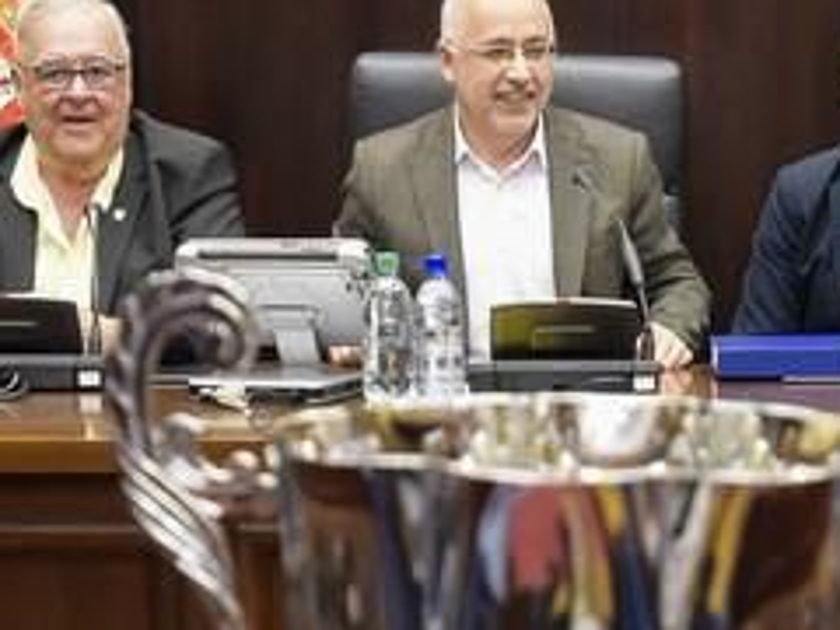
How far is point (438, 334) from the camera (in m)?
2.681
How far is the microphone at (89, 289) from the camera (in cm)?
293.1
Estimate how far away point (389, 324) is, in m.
2.639
